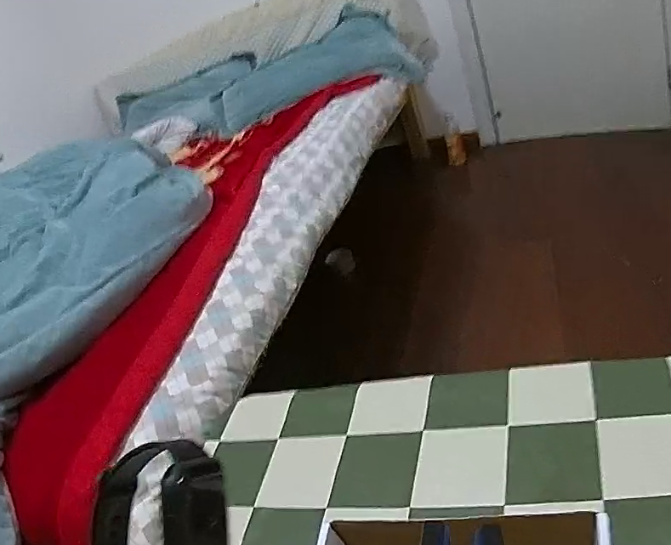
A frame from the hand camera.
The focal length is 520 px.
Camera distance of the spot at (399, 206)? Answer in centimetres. 191.8 centimetres
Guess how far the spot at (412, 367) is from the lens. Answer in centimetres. 115.2 centimetres
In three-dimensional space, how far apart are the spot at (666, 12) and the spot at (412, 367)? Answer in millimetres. 1759 millimetres
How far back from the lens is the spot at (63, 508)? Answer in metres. 0.460 metres
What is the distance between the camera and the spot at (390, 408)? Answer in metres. 0.468 metres
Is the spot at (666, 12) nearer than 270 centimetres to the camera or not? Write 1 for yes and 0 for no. 1
